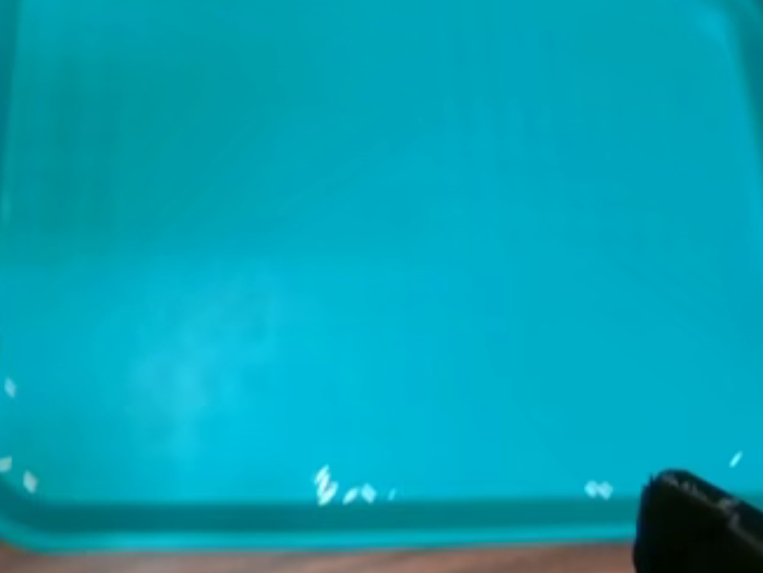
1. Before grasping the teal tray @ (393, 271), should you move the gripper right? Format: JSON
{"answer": true}
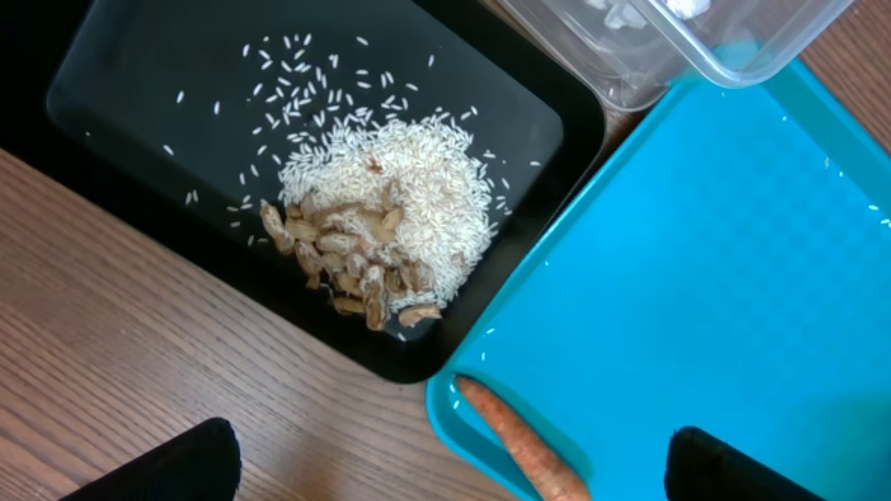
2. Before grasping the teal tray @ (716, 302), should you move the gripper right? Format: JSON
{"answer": true}
